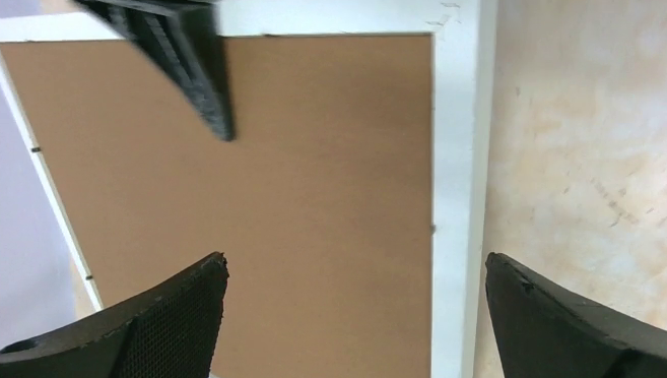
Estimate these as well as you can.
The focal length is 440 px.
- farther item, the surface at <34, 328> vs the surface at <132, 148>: The surface at <34, 328>
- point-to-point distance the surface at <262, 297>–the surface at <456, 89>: 215 mm
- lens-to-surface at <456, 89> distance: 184 mm
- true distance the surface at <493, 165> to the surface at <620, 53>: 90 mm
